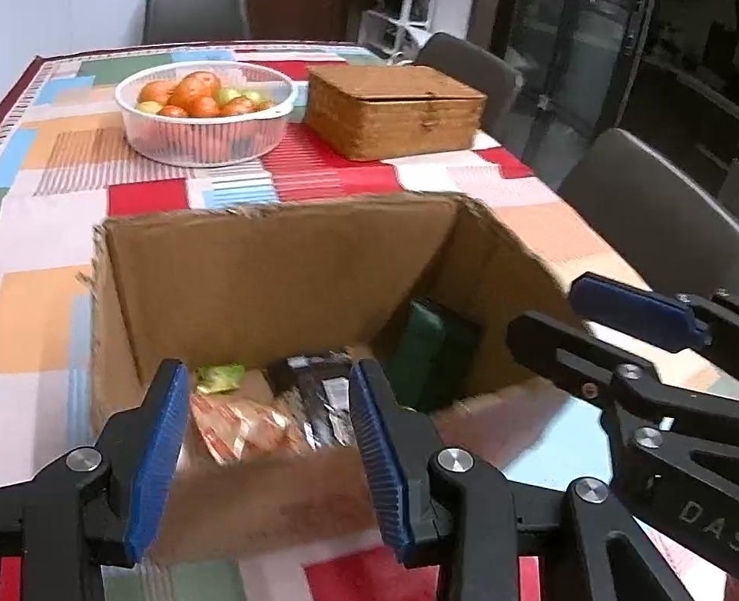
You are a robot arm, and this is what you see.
**Question:** Which one's further back, the point at (x=170, y=546) or the point at (x=51, y=33)?
**Answer:** the point at (x=51, y=33)

**Question:** Which one's further back, the point at (x=346, y=32) or the point at (x=394, y=263)?
**Answer:** the point at (x=346, y=32)

**Question:** Which one's further back, the point at (x=24, y=26) or the point at (x=558, y=297)?
**Answer:** the point at (x=24, y=26)

